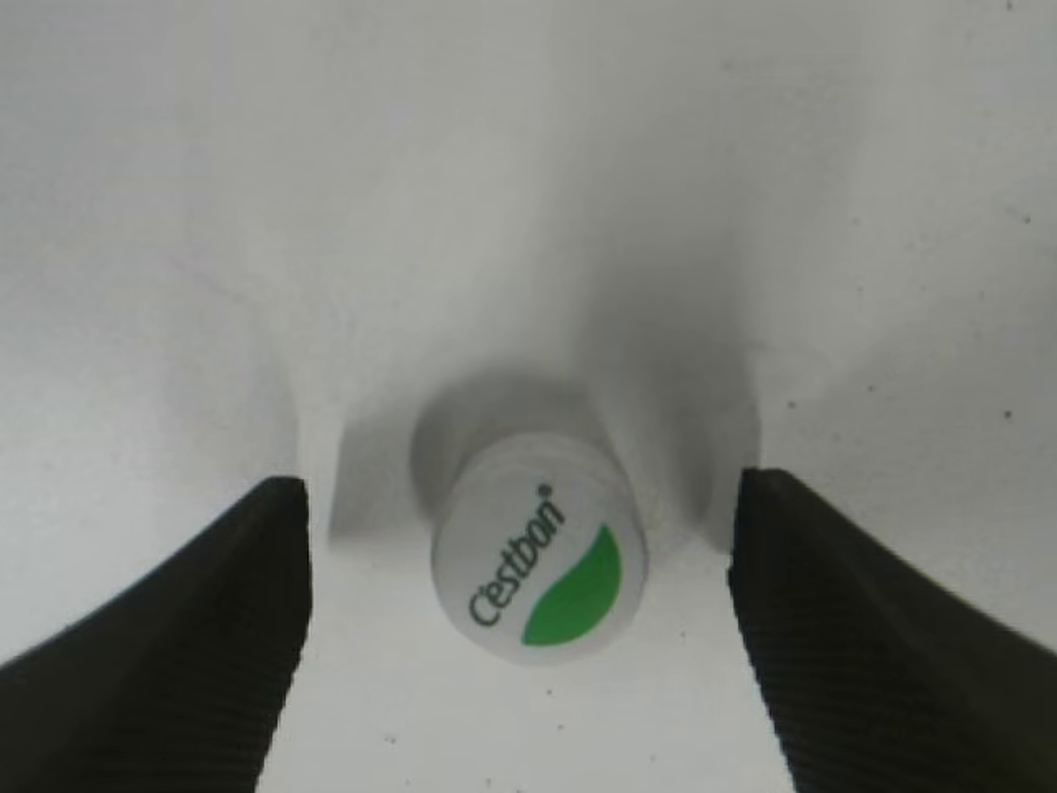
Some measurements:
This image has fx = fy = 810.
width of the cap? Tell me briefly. That'd be about 2.8 cm.
